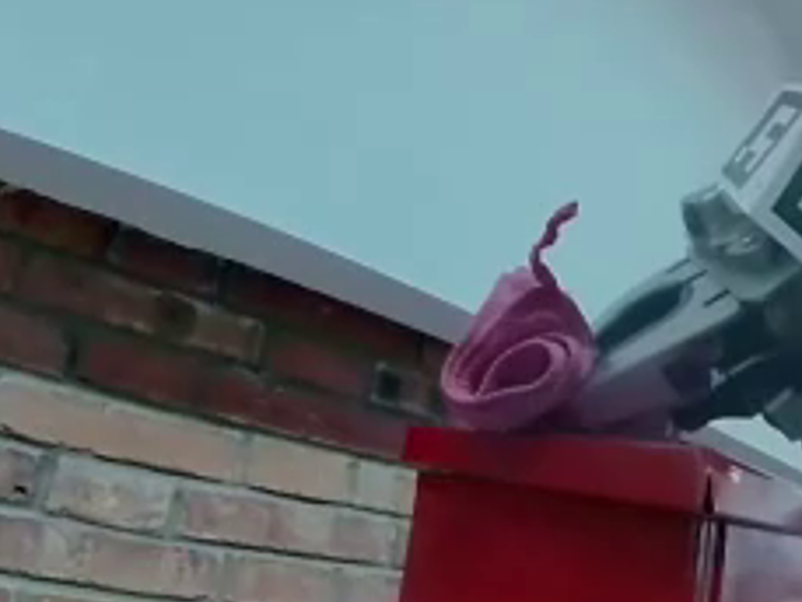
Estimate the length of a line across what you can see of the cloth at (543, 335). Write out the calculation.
Actual span ≈ 5.6 cm
Edges: (489, 299), (591, 367)
Span in the image = √((591 − 489)² + (367 − 299)²) = 123 px
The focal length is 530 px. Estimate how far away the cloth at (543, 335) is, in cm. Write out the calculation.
Distance = focal length × actual span / span in the image = 530 × 5.6 / 123 = 24.1 cm
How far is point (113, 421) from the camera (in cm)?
44.4
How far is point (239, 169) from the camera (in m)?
0.393
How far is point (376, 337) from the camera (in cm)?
59.7
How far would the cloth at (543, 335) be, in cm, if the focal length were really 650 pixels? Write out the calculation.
Distance = focal length × actual span / span in the image = 650 × 5.6 / 123 = 29.6 cm
